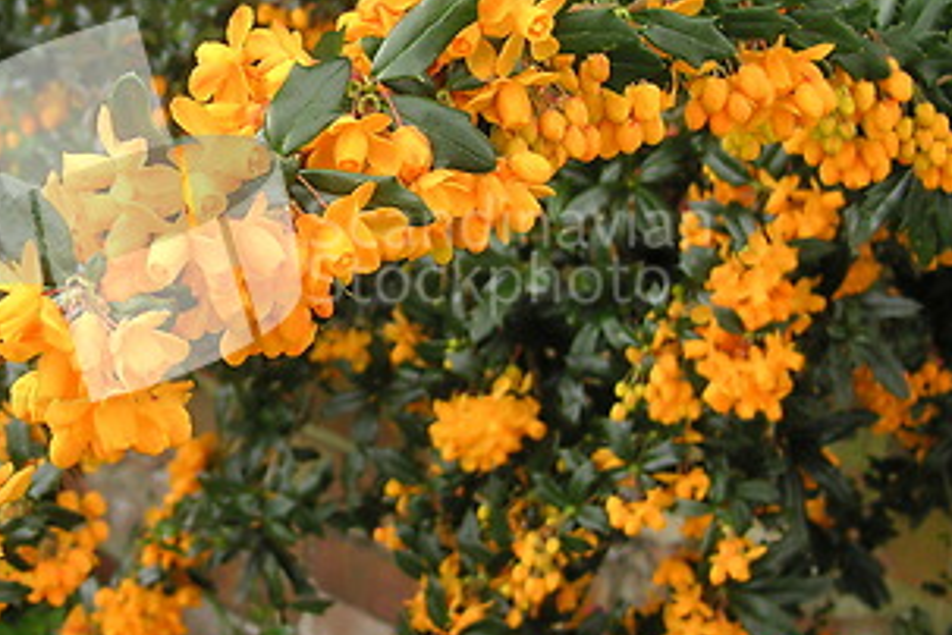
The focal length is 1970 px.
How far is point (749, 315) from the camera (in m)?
1.549
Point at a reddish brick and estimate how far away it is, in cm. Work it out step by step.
Location: (359, 576)
Opposite edges: (303, 545), (406, 598)
Size in the image = √((406 − 303)² + (598 − 545)²) = 116 px
Actual size ≈ 14.0 cm
Depth = focal length × actual size / size in the image = 1970 × 14.0 / 116 = 237.8 cm
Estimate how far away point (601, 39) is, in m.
1.120
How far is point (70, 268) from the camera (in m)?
1.064
